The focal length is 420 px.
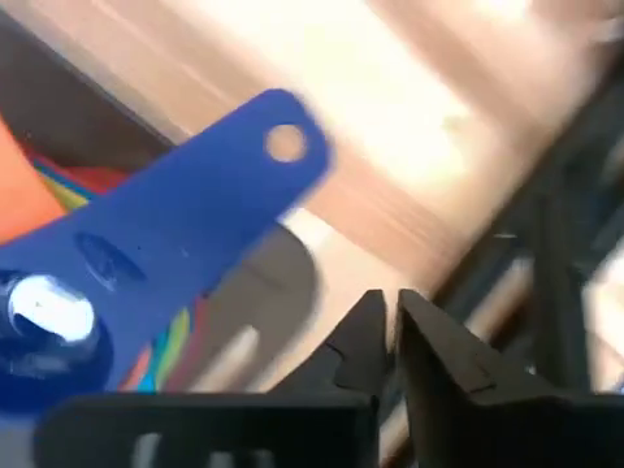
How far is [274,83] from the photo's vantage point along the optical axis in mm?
190

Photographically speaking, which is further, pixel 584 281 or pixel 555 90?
pixel 555 90

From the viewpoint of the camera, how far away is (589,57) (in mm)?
211

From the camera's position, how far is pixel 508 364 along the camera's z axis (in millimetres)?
66

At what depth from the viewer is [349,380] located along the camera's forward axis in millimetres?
62

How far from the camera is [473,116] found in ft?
0.690

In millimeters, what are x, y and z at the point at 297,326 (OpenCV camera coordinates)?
(-7, 50, 230)

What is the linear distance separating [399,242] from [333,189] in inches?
1.88

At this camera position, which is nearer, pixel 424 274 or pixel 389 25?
pixel 389 25

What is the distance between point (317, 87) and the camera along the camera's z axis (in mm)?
194

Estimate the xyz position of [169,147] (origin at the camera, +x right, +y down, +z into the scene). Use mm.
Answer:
(-61, -37, 190)

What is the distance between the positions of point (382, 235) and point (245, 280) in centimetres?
7.4

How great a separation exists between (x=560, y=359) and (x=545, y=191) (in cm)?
8.8

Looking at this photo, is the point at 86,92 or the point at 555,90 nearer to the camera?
the point at 86,92

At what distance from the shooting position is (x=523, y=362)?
0.229 meters

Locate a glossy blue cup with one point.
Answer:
(47, 312)

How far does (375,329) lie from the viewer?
0.264 ft
